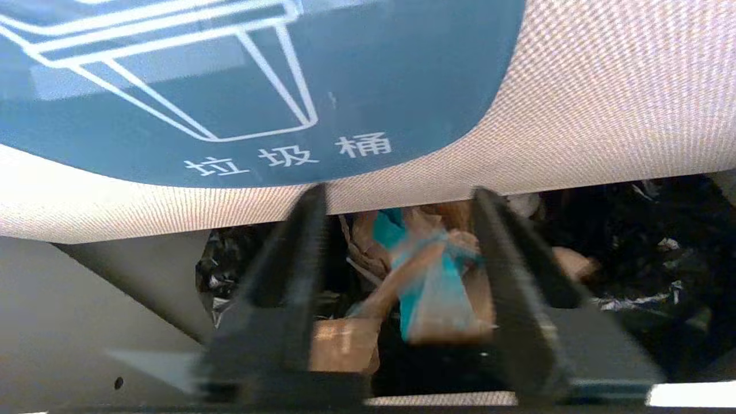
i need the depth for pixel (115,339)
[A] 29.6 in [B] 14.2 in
[B] 14.2 in
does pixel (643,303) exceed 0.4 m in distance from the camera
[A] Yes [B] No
[B] No
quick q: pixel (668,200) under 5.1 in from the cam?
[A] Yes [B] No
[B] No
